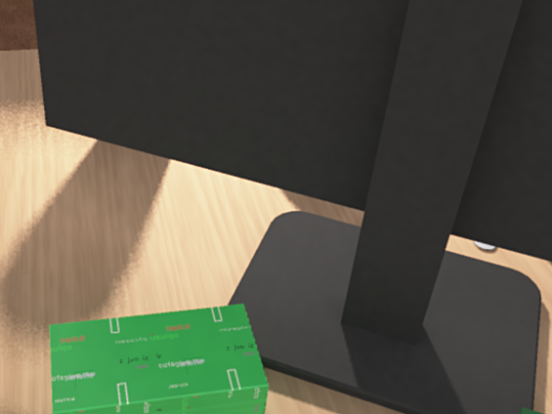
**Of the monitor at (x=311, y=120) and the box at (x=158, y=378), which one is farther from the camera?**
the monitor

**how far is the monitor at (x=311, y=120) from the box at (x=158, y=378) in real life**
0.192 metres

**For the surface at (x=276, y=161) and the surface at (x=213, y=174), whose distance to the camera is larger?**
the surface at (x=213, y=174)

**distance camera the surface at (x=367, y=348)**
0.555 metres

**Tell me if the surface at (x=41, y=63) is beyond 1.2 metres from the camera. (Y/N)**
N

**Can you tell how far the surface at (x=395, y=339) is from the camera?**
0.563 metres

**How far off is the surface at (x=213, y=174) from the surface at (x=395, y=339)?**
0.242 metres

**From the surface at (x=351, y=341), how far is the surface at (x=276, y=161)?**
0.139 metres

